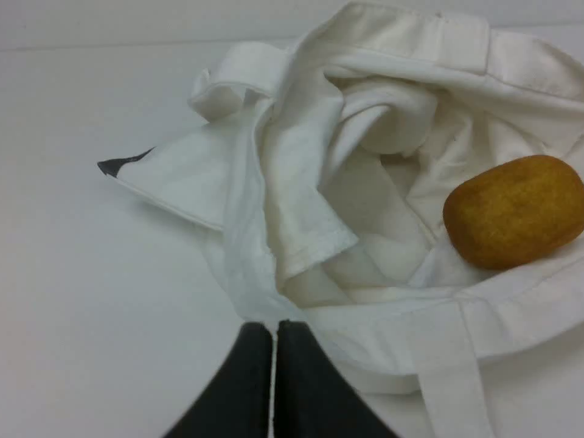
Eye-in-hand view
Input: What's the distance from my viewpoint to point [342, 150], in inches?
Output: Looks like 10 in.
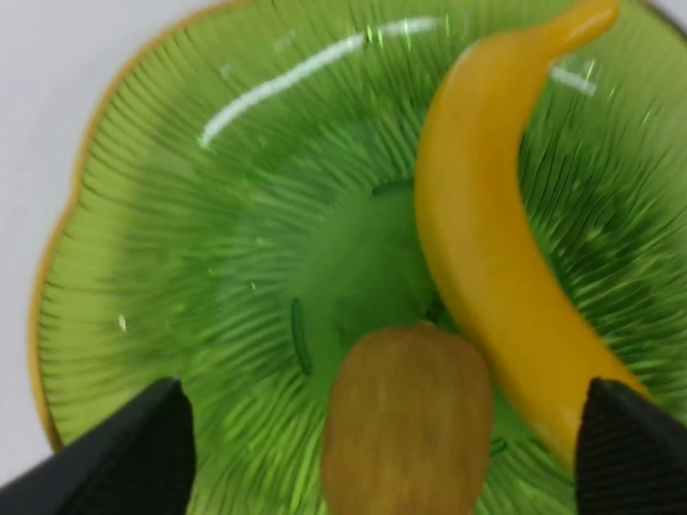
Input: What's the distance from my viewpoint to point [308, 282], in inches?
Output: Looks like 10 in.
